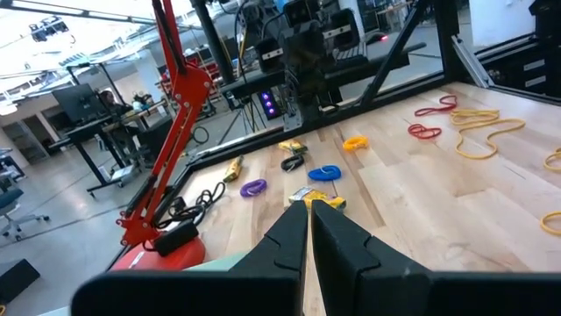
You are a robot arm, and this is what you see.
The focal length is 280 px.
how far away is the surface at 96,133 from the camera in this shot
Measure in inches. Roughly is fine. 164 in.
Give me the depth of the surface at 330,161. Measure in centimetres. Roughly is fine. 54 cm.
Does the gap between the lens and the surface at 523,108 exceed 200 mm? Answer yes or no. Yes.
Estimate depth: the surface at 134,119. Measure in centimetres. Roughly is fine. 456 cm.
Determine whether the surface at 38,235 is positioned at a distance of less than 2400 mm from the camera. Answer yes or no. No.
